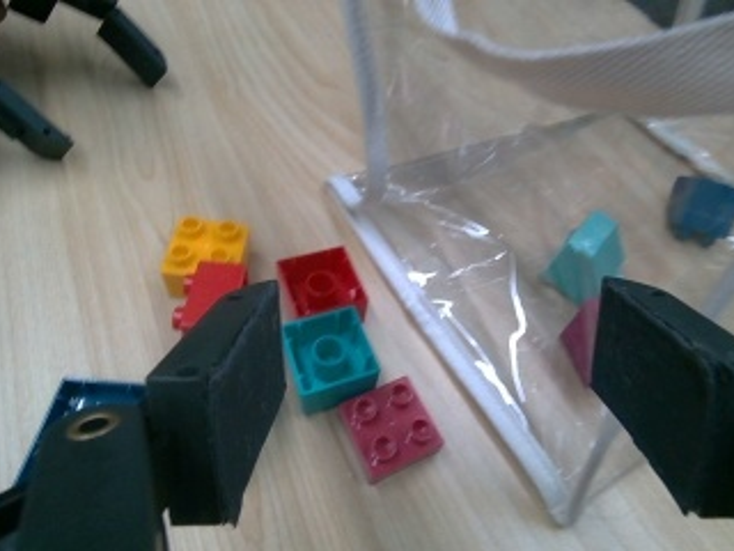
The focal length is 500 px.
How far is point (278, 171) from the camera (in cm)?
28.1
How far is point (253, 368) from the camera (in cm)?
8.1
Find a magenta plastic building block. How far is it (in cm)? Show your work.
Location: (393, 432)
Edges: (372, 392), (407, 464)
Apparent span = sqrt((407 - 372)^2 + (464 - 392)^2) = 80 px
True span: about 3.0 cm
Distance from the camera = focal length * true span / apparent span = 500 * 3.0 / 80 = 18.8 cm
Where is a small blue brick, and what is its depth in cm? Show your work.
Location: (333, 361)
Edges: (317, 315), (344, 398)
Apparent span = sqrt((344 - 317)^2 + (398 - 315)^2) = 87 px
True span: about 3.4 cm
Distance from the camera = focal length * true span / apparent span = 500 * 3.4 / 87 = 19.5 cm
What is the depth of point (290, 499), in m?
0.181
